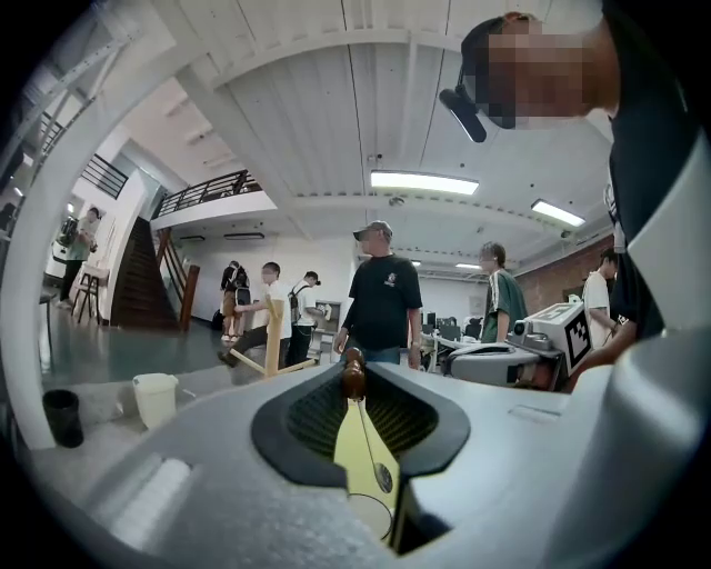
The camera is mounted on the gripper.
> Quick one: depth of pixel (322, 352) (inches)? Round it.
Pixel (322, 352) sits about 117 in away.
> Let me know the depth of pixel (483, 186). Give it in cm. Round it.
It's roughly 193 cm from the lens.
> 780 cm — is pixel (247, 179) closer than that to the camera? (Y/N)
Y
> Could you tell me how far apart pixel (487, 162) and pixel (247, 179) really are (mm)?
Straight line: 4985 mm.
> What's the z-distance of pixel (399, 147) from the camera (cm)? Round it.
163 cm or so.
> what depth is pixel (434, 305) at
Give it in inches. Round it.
Around 214 in.
